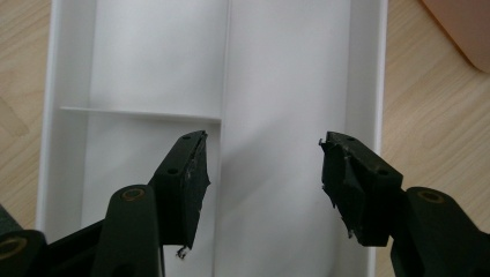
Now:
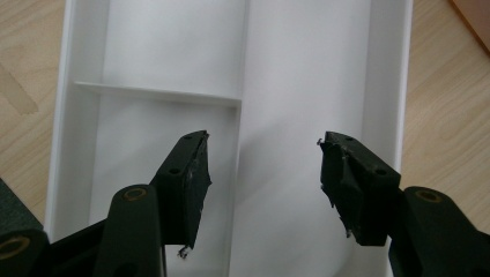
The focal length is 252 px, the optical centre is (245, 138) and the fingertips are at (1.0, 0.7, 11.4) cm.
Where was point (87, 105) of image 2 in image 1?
[74, 127]
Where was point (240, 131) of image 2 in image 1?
[223, 145]
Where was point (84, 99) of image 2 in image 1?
[72, 122]
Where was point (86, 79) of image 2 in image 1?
[72, 103]
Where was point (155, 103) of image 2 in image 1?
[140, 122]
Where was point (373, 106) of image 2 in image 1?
[354, 117]
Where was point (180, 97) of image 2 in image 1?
[164, 116]
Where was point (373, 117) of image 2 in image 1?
[354, 127]
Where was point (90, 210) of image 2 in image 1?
[82, 219]
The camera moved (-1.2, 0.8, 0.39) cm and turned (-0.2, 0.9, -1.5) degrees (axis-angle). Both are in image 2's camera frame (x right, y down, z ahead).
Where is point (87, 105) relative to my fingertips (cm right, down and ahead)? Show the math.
Match in image 1: (74, 127)
Lens distortion: small
Corrected for the turn = (74, 127) rotated by (0.2, -0.9, 1.5) degrees = (68, 121)
Disparity in x = 68 - 87 = -19 px
Pixels from centre = 68 - 245 = -177 px
Depth = (focal length · move right - pixels from centre · move ahead) / disparity = (252 · (-1.2) - (-177) · 0.39) / (-19) = (-302.4 - (-69.03)) / (-19) = -233.37 / (-19) = 12.3 cm
Right of the camera = (x - centre x) · depth / focal length = (87 - 245) · 12.3 / 252 = -7.7 cm
Down from the camera = (y - centre y) · depth / focal length = (105 - 138) · 12.3 / 252 = -1.6 cm
Offset = (right, down, depth) - fingertips = (-7.7, -1.6, 12.3) - (1.0, 0.7, 11.4) = (-8.7, -2.3, 0.9) cm
Between the fingers? no
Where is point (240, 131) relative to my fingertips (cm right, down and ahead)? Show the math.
Match in image 1: (223, 145)
Lens distortion: small
Corrected for the turn = (223, 145) rotated by (0.2, -0.9, 1.5) degrees = (219, 143)
Disparity in x = 219 - 240 = -21 px
Pixels from centre = 219 - 245 = -26 px
Depth = (focal length · move right - pixels from centre · move ahead) / disparity = (252 · (-1.2) - (-26) · 0.39) / (-21) = (-302.4 - (-10.14)) / (-21) = -292.26 / (-21) = 13.9 cm
Right of the camera = (x - centre x) · depth / focal length = (240 - 245) · 13.9 / 252 = -0.3 cm
Down from the camera = (y - centre y) · depth / focal length = (131 - 138) · 13.9 / 252 = -0.4 cm
Offset = (right, down, depth) - fingertips = (-0.3, -0.4, 13.9) - (1.0, 0.7, 11.4) = (-1.3, -1.1, 2.5) cm
Between the fingers? no
